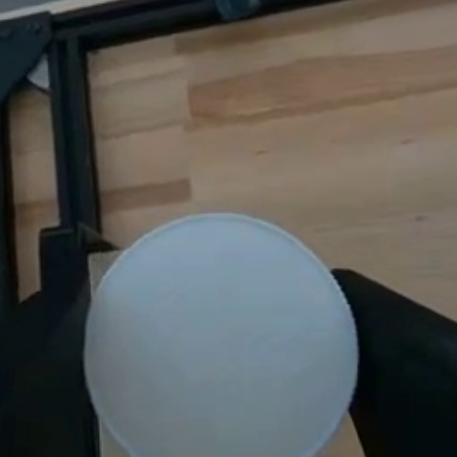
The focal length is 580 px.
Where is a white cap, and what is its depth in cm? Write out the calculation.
Position in the image: (219, 351)
Endpoints: (121, 255), (317, 451)
Span in pixels = sqrt((317 - 121)^2 + (451 - 255)^2) = 277 px
True span ≈ 4.4 cm
Distance = focal length * true span / span in pixels = 580 * 4.4 / 277 = 9.2 cm
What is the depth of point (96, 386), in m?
0.094
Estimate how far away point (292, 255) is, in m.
0.097
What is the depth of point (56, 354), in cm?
7.9
